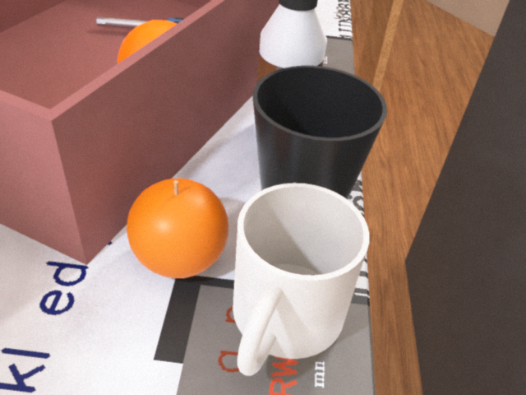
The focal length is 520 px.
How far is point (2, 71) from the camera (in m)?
0.523
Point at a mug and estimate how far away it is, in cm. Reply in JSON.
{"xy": [299, 246], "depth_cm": 35.4}
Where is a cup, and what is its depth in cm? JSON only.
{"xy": [315, 114], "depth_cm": 40.3}
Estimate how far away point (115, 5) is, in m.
0.650
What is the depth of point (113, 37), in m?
0.590
